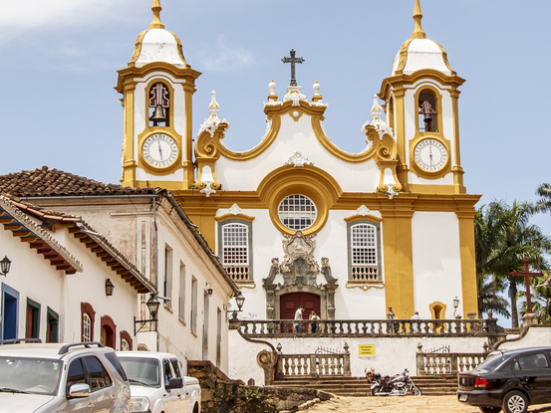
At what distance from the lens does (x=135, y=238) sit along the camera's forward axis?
29539 millimetres

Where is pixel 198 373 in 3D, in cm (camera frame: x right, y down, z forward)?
(-166, 363, 2702)

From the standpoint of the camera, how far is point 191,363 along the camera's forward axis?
89.0ft

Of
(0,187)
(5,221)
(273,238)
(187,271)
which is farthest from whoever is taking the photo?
(273,238)

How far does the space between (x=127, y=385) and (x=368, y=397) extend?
18.8 m

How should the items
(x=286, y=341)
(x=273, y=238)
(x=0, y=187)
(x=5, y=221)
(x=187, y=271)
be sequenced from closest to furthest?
(x=5, y=221) → (x=0, y=187) → (x=187, y=271) → (x=286, y=341) → (x=273, y=238)

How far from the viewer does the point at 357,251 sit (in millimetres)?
49738

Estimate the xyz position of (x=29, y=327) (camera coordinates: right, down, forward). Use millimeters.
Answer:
(-4243, 2095, 21514)

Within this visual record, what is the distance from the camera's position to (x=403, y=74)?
5268 cm

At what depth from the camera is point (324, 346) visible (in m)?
41.9

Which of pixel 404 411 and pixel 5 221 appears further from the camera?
pixel 404 411

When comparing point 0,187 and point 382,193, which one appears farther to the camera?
point 382,193

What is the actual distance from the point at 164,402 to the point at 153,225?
12779 mm

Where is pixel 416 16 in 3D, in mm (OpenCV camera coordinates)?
(6409, -8622, 55676)

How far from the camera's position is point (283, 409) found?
2800 cm

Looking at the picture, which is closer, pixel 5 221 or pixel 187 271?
pixel 5 221

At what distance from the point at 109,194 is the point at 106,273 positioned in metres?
3.28

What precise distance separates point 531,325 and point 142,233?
59.3ft

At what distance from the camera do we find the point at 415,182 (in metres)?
51.4

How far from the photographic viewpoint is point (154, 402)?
16575 mm

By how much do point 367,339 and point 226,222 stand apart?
411 inches

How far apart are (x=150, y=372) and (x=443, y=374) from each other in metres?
21.8

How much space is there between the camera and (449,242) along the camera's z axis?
49906 millimetres
